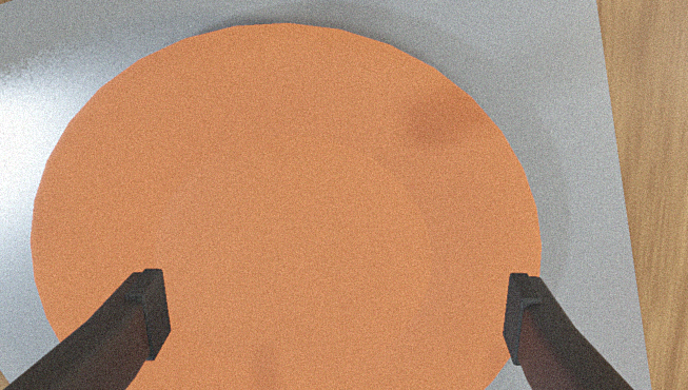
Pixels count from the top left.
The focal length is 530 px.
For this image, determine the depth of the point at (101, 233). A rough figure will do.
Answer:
Roughly 263 millimetres
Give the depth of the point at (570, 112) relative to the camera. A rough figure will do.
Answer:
Roughly 250 millimetres
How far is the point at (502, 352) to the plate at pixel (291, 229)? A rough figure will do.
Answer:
Roughly 129 millimetres
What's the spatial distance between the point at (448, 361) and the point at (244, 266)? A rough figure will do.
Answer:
Roughly 121 millimetres
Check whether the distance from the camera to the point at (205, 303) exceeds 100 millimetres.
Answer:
Yes
